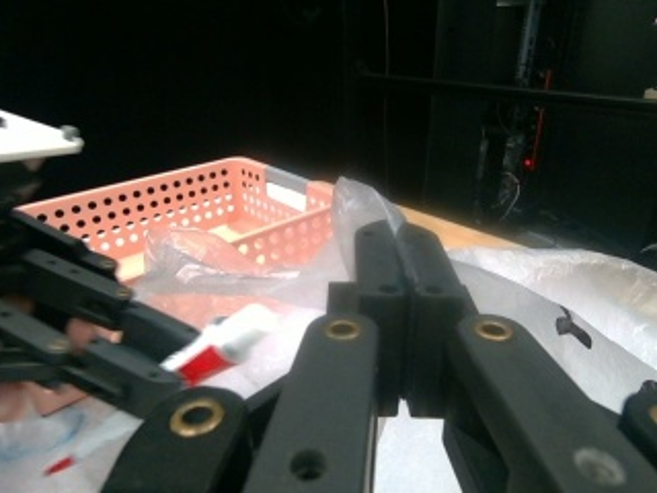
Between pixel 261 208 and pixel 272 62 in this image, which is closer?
pixel 261 208

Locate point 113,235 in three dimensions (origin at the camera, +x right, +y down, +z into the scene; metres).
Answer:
(-0.227, -0.012, 0.489)

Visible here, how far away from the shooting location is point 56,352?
169 mm

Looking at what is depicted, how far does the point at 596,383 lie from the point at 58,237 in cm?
32.0

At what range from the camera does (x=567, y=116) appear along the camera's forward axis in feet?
5.815

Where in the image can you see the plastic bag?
[358,206]

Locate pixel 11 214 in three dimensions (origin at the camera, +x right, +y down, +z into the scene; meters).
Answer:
(-0.144, -0.015, 0.211)

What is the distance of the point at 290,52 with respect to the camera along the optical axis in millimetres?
1428

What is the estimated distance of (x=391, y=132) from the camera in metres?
1.496

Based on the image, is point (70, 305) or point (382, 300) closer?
point (382, 300)

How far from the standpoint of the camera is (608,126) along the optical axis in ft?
5.293

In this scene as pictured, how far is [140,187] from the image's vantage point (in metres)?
0.490

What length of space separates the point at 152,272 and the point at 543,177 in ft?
6.471

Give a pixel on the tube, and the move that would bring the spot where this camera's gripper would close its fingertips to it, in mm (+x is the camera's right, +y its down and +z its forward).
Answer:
[224,344], offset (-56, 31, 64)

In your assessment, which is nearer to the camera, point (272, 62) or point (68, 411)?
point (68, 411)

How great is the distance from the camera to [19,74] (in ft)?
3.070

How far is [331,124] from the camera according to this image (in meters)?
1.443

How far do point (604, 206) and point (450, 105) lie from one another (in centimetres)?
77.6

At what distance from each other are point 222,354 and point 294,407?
0.127 metres
